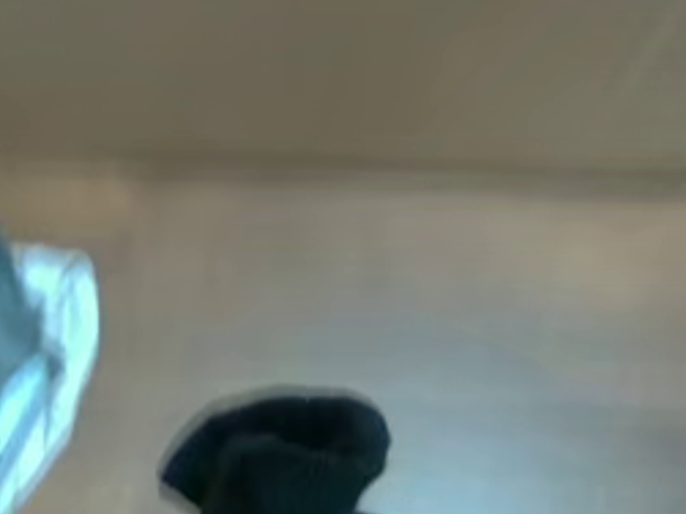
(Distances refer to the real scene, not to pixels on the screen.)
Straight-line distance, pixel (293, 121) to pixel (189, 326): 14.4 cm.
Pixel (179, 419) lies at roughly 52.9 cm from the camera.
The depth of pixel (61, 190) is 59.0 cm.
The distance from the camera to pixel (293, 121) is 55.8 cm.
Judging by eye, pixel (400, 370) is 56.0 cm from the camera.
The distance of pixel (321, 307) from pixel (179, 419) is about 11.6 cm.
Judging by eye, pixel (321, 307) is 57.3 cm from the camera.
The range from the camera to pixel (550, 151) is 60.2 cm.
